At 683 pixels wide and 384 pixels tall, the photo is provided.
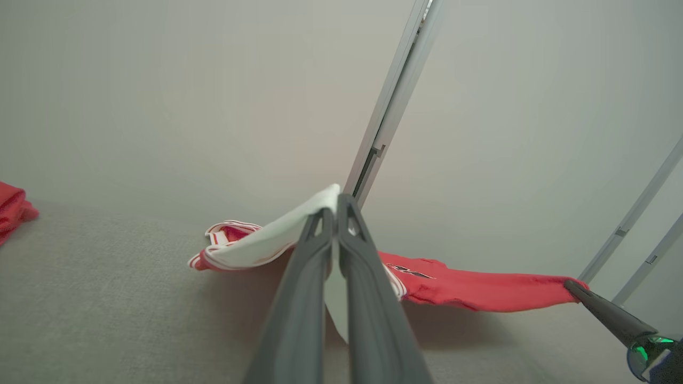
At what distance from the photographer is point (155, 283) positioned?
0.258 metres

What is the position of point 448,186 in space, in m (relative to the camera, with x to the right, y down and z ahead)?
(0.305, 0.009, 0.740)

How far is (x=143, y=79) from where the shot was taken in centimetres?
49.2

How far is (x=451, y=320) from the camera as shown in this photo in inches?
13.22

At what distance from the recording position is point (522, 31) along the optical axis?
0.601 m

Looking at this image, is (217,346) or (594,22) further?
(594,22)

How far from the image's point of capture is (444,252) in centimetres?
83.5

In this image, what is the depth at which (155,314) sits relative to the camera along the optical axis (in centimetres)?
22.7

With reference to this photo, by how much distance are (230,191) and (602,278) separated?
141.0 centimetres

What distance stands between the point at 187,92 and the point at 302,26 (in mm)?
265

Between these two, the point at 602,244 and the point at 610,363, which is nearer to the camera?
the point at 610,363

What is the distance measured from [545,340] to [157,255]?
524 millimetres

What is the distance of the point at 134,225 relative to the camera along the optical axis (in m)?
0.334

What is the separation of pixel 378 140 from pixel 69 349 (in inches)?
23.62

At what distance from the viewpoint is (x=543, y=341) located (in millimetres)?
353

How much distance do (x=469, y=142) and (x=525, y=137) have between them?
0.577 ft

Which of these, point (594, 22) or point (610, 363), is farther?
point (594, 22)

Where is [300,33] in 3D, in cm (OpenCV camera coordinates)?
(-7.9, -29.8, 51.6)

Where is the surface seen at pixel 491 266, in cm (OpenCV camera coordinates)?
(52.2, 28.9, 89.6)

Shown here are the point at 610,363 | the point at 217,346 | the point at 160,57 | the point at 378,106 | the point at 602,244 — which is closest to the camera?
the point at 217,346

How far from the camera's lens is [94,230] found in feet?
0.986

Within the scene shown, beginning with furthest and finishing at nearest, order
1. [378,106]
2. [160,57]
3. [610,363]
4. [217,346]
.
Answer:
[378,106] → [160,57] → [610,363] → [217,346]

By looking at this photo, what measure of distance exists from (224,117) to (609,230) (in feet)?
4.485
